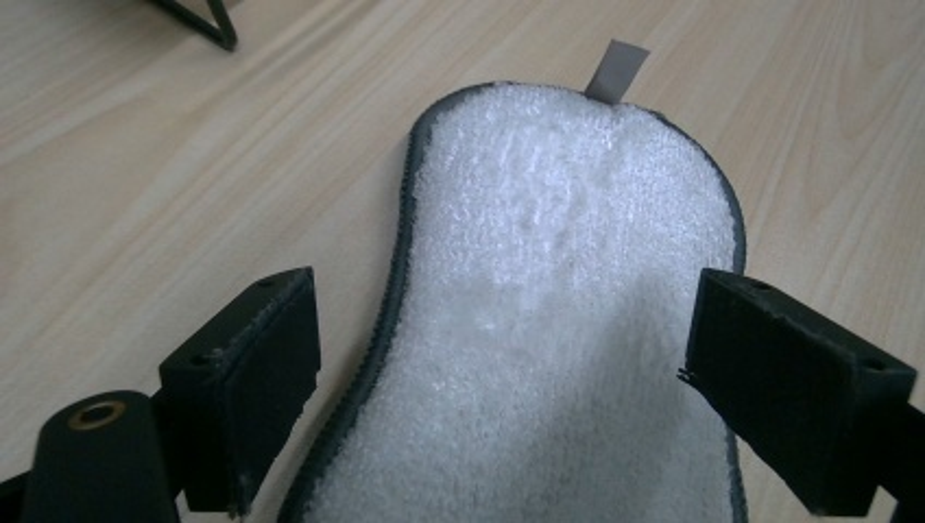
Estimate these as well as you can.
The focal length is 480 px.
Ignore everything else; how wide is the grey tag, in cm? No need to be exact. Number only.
1

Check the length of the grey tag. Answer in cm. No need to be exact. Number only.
2

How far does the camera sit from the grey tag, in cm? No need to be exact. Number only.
14

